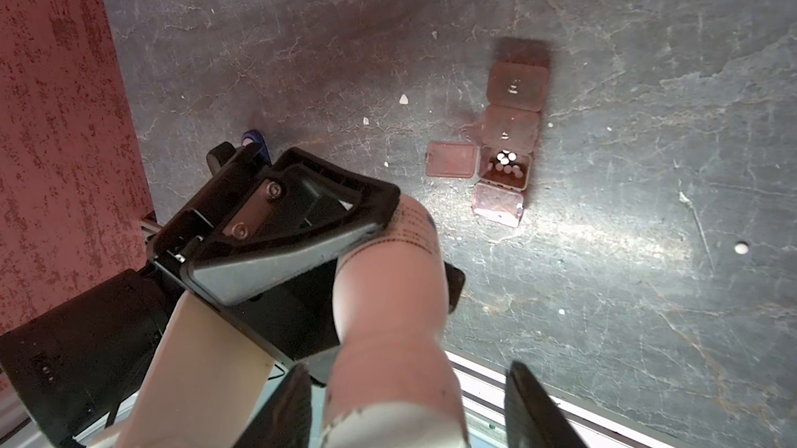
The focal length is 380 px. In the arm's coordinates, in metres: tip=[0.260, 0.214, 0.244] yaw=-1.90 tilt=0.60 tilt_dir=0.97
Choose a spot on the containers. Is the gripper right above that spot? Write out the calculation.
Containers: at (508, 139)
Where the gripper would land: (398, 390)
Offset right in the picture ≈ -0.040 m, ignoring height (the point only appears right of the landing spot because of the viewpoint)
Offset up in the picture ≈ 0.015 m
Picture right, in the arm's axes = (cos(yaw), sin(yaw)) = (cos(-1.90), sin(-1.90)) = (-0.323, -0.946)
Picture up, in the arm's axes = (-sin(yaw), cos(yaw)) = (0.946, -0.323)
Move = offset right * picture right + offset up * picture up = -0.040 * (-0.323, -0.946) + 0.015 * (0.946, -0.323) = (0.027, 0.033) m
Goal = tip + move = (0.260, 0.214) + (0.027, 0.033) = (0.287, 0.247) m
Length of the move = sqrt(0.027^2 + 0.033^2) = 0.043 m
Lined up (within 0.02 m)? 0.043 >= 0.02, so no
